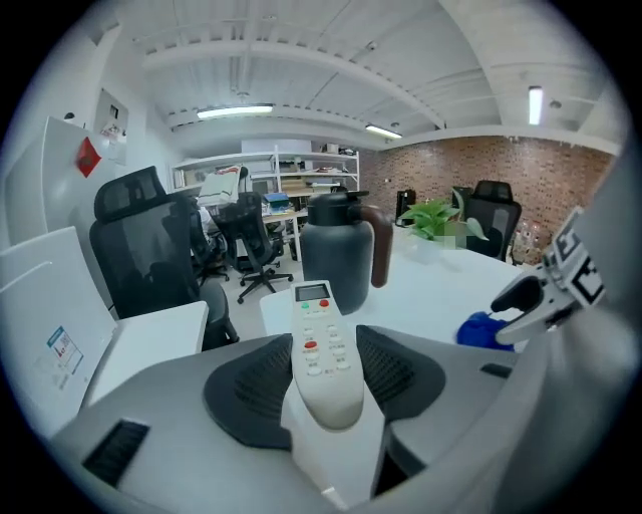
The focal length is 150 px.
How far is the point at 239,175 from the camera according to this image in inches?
37.23

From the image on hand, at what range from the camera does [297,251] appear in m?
2.273

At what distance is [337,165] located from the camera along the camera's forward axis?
12.376ft

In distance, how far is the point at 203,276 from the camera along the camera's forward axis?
1.797 metres

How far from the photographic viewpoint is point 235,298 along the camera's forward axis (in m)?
1.527

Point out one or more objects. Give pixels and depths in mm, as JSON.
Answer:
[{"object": "white remote control", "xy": [316, 326], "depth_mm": 99}]

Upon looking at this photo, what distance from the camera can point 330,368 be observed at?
78 millimetres

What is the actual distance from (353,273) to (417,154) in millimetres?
5073

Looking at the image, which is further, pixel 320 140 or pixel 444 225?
pixel 320 140

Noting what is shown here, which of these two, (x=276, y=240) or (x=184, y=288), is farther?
(x=276, y=240)

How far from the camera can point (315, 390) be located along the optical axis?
6.9cm

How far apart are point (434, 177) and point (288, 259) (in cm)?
424.5

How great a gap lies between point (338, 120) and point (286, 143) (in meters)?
1.527

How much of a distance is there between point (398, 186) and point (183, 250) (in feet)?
17.173

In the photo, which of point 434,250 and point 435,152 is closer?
point 434,250

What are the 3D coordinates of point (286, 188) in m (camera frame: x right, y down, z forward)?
(-0.736, -1.313, 2.822)

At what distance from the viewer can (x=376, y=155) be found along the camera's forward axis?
4.605 meters

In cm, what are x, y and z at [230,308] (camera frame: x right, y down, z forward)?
(-97.4, 57.2, 138.5)
